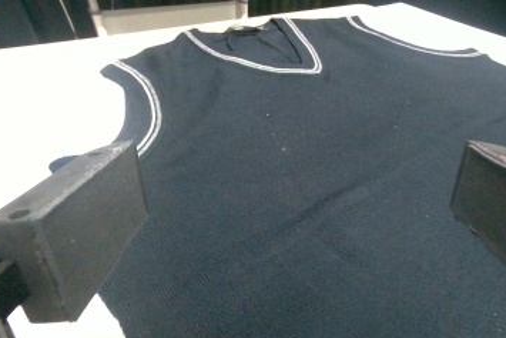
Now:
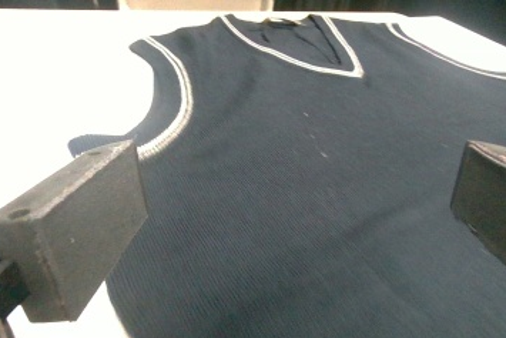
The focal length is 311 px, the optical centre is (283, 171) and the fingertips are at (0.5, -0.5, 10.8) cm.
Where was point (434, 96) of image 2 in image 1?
[390, 81]
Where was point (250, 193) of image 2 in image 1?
[214, 190]
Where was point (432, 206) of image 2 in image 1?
[380, 182]
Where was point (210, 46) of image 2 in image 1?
[175, 62]
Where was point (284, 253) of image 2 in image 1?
[245, 237]
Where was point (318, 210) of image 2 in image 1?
[276, 198]
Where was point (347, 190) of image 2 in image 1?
[302, 178]
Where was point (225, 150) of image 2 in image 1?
[192, 156]
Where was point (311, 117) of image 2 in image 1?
[272, 117]
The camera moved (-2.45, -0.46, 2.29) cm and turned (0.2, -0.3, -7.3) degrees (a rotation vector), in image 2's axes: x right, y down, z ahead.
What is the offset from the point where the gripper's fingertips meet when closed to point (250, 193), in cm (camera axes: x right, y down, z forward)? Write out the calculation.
Same point in image 1: (214, 190)
Lens distortion: small
Corrected for the turn = (214, 190) rotated by (-0.2, 0.3, 7.3) degrees = (214, 182)
Shift in x = 214 - 250 = -36 px
Pixels from centre = 214 - 283 = -69 px
Depth = (focal length * move right - pixels from centre * move ahead) / shift = (311 * (-2.45) - (-69) * 2.29) / (-36) = (-761.95 - (-158.01)) / (-36) = -603.94 / (-36) = 16.8 cm
Right of the camera = (x - centre x) * depth / focal length = (250 - 283) * 16.8 / 311 = -1.8 cm
Down from the camera = (y - centre y) * depth / focal length = (193 - 171) * 16.8 / 311 = 1.2 cm
Offset = (right, down, depth) - fingertips = (-1.8, 1.2, 16.8) - (0.5, -0.5, 10.8) = (-2.3, 1.7, 6.0) cm
If I closed now, would that point be between the fingertips? no
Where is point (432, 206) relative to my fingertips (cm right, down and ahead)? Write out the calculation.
Same point in image 1: (380, 182)
Lens distortion: small
Corrected for the turn = (380, 182) rotated by (-0.2, 0.3, 7.3) degrees = (380, 195)
Shift in x = 380 - 432 = -52 px
Pixels from centre = 380 - 283 = 97 px
Depth = (focal length * move right - pixels from centre * move ahead) / shift = (311 * (-2.45) - 97 * 2.29) / (-52) = (-761.95 - 222.13) / (-52) = -984.08 / (-52) = 18.9 cm
Right of the camera = (x - centre x) * depth / focal length = (432 - 283) * 18.9 / 311 = 9.1 cm
Down from the camera = (y - centre y) * depth / focal length = (206 - 171) * 18.9 / 311 = 2.1 cm
Offset = (right, down, depth) - fingertips = (9.1, 2.1, 18.9) - (0.5, -0.5, 10.8) = (8.6, 2.6, 8.1) cm
If I closed now, would that point be between the fingertips? no
